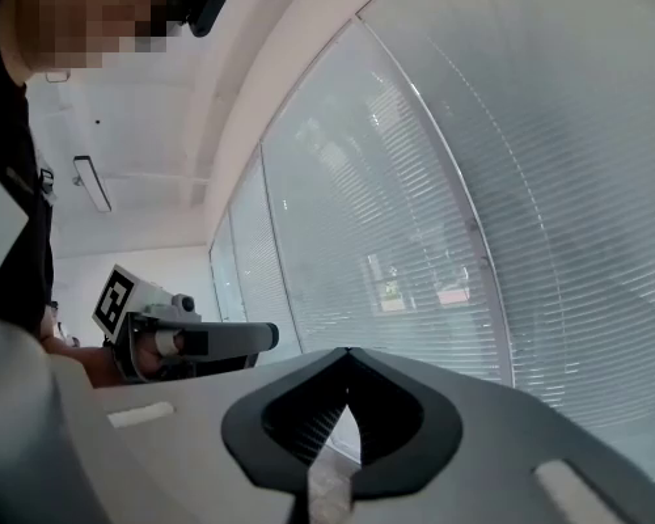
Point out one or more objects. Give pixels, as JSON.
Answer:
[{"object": "white horizontal-slat window blinds", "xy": [565, 211]}]

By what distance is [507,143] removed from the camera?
331 mm

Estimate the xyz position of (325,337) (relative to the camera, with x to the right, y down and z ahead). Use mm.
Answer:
(-15, 383, 980)

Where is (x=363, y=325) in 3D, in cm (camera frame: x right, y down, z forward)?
(14.4, 26.2, 78.4)

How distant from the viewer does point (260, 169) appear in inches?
54.96

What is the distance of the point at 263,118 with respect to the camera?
131.0 centimetres

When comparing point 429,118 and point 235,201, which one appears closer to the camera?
point 429,118

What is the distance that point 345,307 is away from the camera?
855mm

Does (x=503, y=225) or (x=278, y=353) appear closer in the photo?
(x=503, y=225)

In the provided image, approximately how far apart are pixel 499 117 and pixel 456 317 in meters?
0.580

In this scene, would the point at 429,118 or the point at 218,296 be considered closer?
the point at 429,118

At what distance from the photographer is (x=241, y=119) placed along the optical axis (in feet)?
5.649

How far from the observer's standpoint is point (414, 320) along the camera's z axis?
0.608 metres

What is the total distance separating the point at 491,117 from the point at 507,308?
0.516 meters

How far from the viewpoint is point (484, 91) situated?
1.098ft

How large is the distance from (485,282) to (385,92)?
74.0 cm

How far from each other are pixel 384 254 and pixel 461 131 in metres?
0.465

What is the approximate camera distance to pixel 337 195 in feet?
2.695
